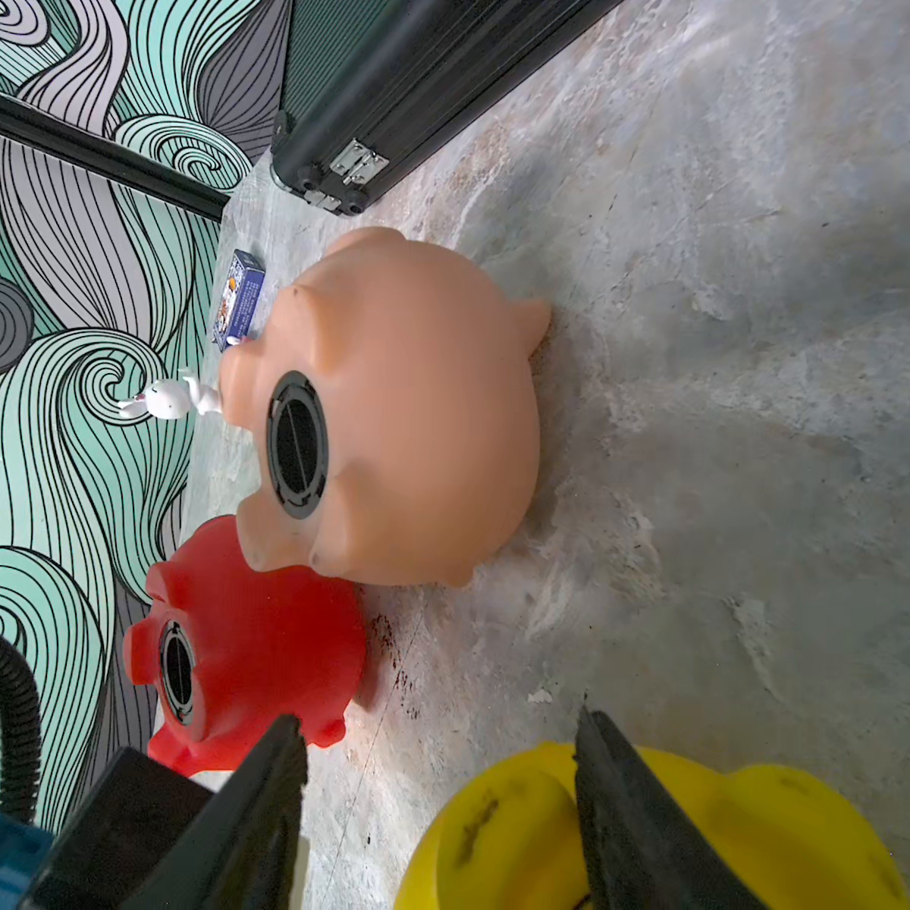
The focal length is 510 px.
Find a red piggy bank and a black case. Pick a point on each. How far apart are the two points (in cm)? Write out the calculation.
Red piggy bank: at (259, 646), depth: about 22.7 cm
Black case: at (434, 77), depth: about 23.6 cm
Difference across the image: about 25.4 cm
Depth difference = 23.6 - 22.7 = 0.9 cm
Straight-line distance = sqrt(difference across the image^2 + depth difference^2) = sqrt(25.4^2 + 0.9^2) = 25.4 cm
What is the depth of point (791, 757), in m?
0.127
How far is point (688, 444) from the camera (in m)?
0.159
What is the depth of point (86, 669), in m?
0.655
